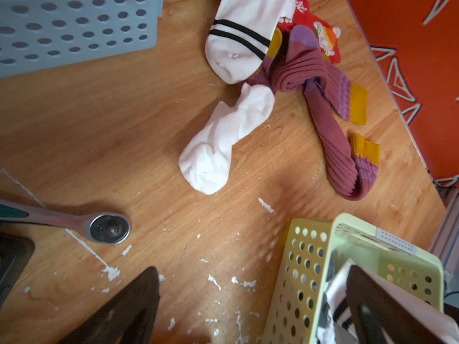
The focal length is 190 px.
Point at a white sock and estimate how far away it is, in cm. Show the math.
Pixel: (205, 158)
Edge pixels: (192, 186), (257, 84)
Apparent size = √((257 - 192)² + (186 - 84)²) = 121 px
Physical size ≈ 12.8 cm
Depth = focal length · physical size / apparent size = 190 · 12.8 / 121 = 20.1 cm
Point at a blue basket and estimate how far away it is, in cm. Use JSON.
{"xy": [29, 36], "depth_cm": 14.1}
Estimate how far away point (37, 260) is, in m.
0.160
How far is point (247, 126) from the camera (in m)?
0.227
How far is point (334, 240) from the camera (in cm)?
29.2
